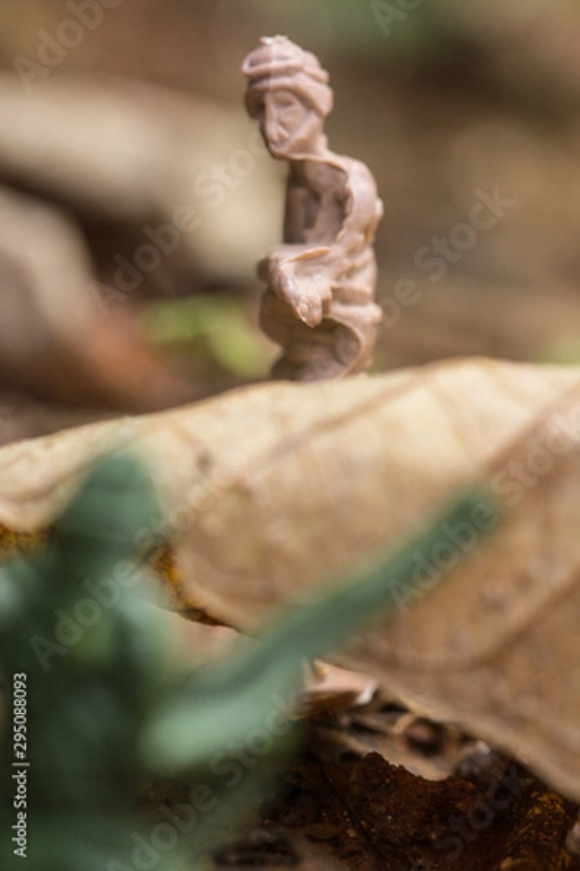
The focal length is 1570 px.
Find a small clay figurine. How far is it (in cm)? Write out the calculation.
Location: (315, 222)
Edges: (289, 39), (335, 376)
Size in the image = √((335 - 289)² + (376 - 39)²) = 340 px
True size ≈ 2.8 cm
Distance from the camera = focal length · true size / size in the image = 1570 · 2.8 / 340 = 12.9 cm
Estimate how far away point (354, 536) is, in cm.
10.4
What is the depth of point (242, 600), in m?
0.105
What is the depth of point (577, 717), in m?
0.104
